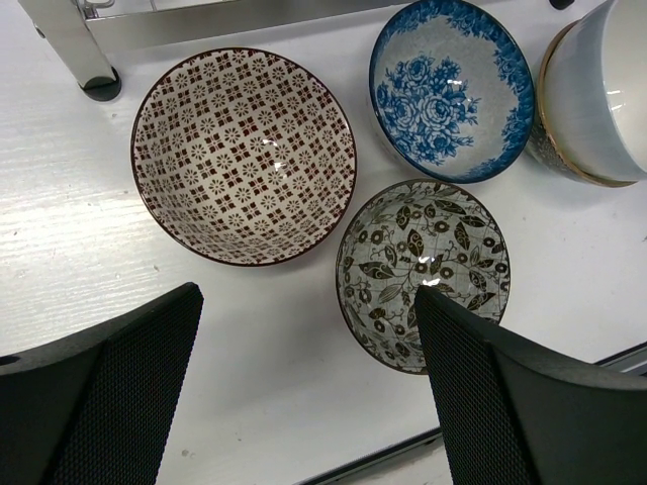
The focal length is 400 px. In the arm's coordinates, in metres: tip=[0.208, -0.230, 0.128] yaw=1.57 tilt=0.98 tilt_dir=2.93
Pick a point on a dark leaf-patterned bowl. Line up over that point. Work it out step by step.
Dark leaf-patterned bowl: at (423, 231)
Where the gripper would land: (261, 282)
Offset right in the picture ≈ 0.110 m
Offset up in the picture ≈ 0.037 m
Picture right, in the arm's axes = (cos(yaw), sin(yaw)) = (cos(1.57), sin(1.57)) = (0.001, 1.000)
Picture up, in the arm's axes = (-sin(yaw), cos(yaw)) = (-1.000, 0.001)
Move = offset right × picture right + offset up × picture up = 0.110 × (0.001, 1.000) + 0.037 × (-1.000, 0.001) = (-0.037, 0.110) m
Target = tip + move = (0.208, -0.230) + (-0.037, 0.110) = (0.171, -0.120) m
Length of the move = √((-0.037)² + 0.110²) = 0.116 m
Lined up already (within 0.02 m)? 0.116 ≥ 0.02, so no
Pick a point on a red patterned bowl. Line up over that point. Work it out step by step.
Red patterned bowl: at (244, 156)
Where the gripper would land: (261, 282)
Offset right in the picture ≈ -0.015 m
Offset up in the picture ≈ 0.080 m
Picture right, in the arm's axes = (cos(yaw), sin(yaw)) = (cos(1.57), sin(1.57)) = (0.001, 1.000)
Picture up, in the arm's axes = (-sin(yaw), cos(yaw)) = (-1.000, 0.001)
Move = offset right × picture right + offset up × picture up = -0.015 × (0.001, 1.000) + 0.080 × (-1.000, 0.001) = (-0.080, -0.015) m
Target = tip + move = (0.208, -0.230) + (-0.080, -0.015) = (0.128, -0.245) m
Length of the move = √((-0.080)² + (-0.015)²) = 0.081 m
Lined up already (within 0.02 m)? 0.081 ≥ 0.02, so no
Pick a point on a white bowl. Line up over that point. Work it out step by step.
White bowl: at (596, 73)
Where the gripper would land: (261, 282)
Offset right in the picture ≈ 0.174 m
Offset up in the picture ≈ 0.123 m
Picture right, in the arm's axes = (cos(yaw), sin(yaw)) = (cos(1.57), sin(1.57)) = (0.001, 1.000)
Picture up, in the arm's axes = (-sin(yaw), cos(yaw)) = (-1.000, 0.001)
Move = offset right × picture right + offset up × picture up = 0.174 × (0.001, 1.000) + 0.123 × (-1.000, 0.001) = (-0.123, 0.174) m
Target = tip + move = (0.208, -0.230) + (-0.123, 0.174) = (0.085, -0.056) m
Length of the move = √((-0.123)² + 0.174²) = 0.213 m
Lined up already (within 0.02 m)? 0.213 ≥ 0.02, so no
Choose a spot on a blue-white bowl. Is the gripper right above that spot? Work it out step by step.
Blue-white bowl: at (452, 95)
Where the gripper would land: (261, 282)
Offset right in the picture ≈ 0.134 m
Offset up in the picture ≈ 0.139 m
Picture right, in the arm's axes = (cos(yaw), sin(yaw)) = (cos(1.57), sin(1.57)) = (0.001, 1.000)
Picture up, in the arm's axes = (-sin(yaw), cos(yaw)) = (-1.000, 0.001)
Move = offset right × picture right + offset up × picture up = 0.134 × (0.001, 1.000) + 0.139 × (-1.000, 0.001) = (-0.139, 0.134) m
Target = tip + move = (0.208, -0.230) + (-0.139, 0.134) = (0.069, -0.096) m
Length of the move = √((-0.139)² + 0.134²) = 0.193 m
Lined up (within 0.02 m)? 0.193 ≥ 0.02, so no
